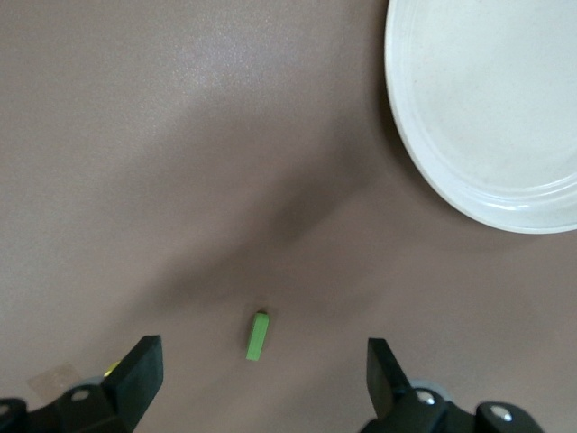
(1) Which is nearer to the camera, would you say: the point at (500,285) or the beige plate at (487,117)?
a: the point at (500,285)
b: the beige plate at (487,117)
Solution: b
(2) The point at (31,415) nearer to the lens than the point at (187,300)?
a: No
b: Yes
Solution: b
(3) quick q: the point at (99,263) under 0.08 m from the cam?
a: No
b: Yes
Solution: a
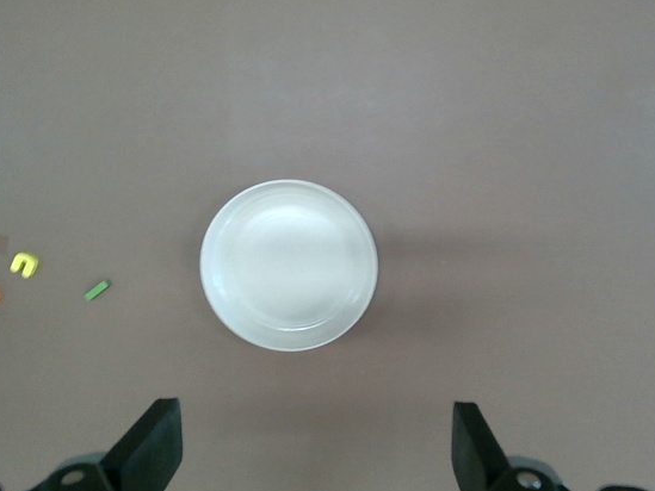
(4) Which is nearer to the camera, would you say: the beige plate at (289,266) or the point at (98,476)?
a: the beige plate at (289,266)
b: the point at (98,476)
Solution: b
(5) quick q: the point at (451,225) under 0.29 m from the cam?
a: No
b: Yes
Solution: a
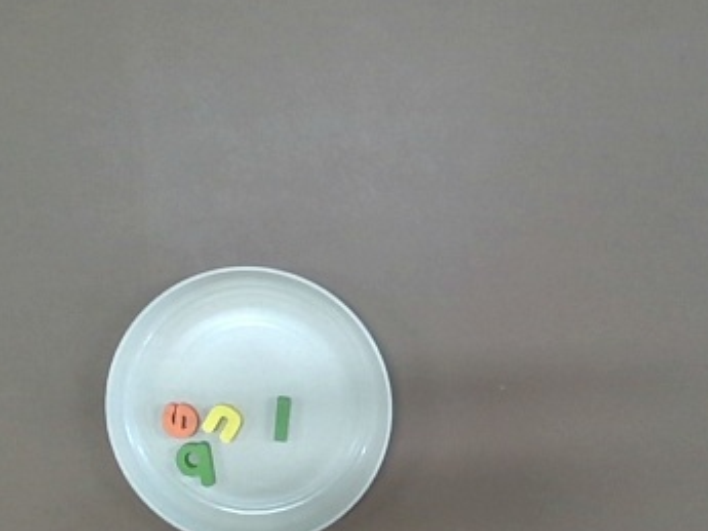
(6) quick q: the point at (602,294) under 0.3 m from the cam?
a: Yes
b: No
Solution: b
